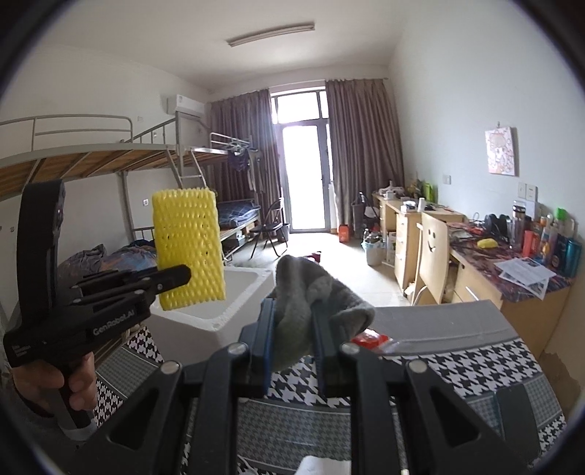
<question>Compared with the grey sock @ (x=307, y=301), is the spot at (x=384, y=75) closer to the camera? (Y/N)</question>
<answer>N</answer>
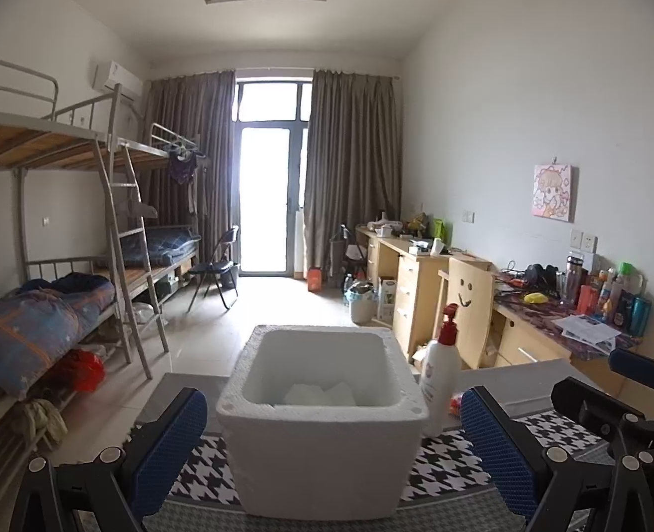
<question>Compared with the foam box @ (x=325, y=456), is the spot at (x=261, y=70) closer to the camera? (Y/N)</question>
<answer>N</answer>
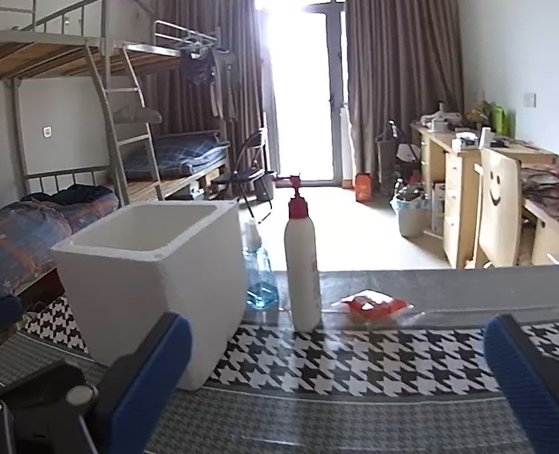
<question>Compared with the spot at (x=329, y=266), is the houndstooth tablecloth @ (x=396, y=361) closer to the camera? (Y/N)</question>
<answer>Y</answer>
